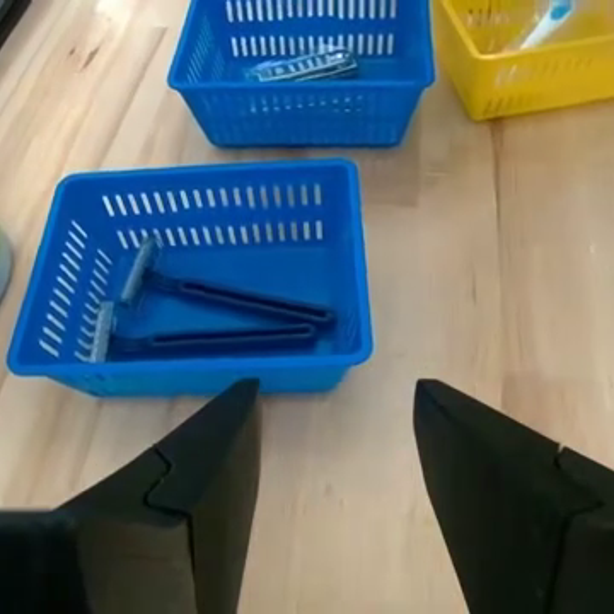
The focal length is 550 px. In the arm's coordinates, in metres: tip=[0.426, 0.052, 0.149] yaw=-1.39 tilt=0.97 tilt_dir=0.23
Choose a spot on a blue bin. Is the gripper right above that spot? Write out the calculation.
Blue bin: pixel (210, 272)
Going straight down, the gripper lands at: (345, 567)
Error right in the image ≈ -0.068 m
Error up in the image ≈ 0.153 m
Image right, in the arm's axes = (cos(yaw), sin(yaw)) = (cos(-1.39), sin(-1.39)) = (0.180, -0.984)
Image up, in the arm's axes = (-sin(yaw), cos(yaw)) = (0.984, 0.180)
Move = error right * image right + error up * image up = -0.068 * (0.180, -0.984) + 0.153 * (0.984, 0.180) = (0.138, 0.094) m
Goal = tip + move = (0.426, 0.052) + (0.138, 0.094) = (0.564, 0.146) m
Length of the move = sqrt(0.138^2 + 0.094^2) = 0.167 m
Lined up (within 0.02 m)? 0.167 >= 0.02, so no
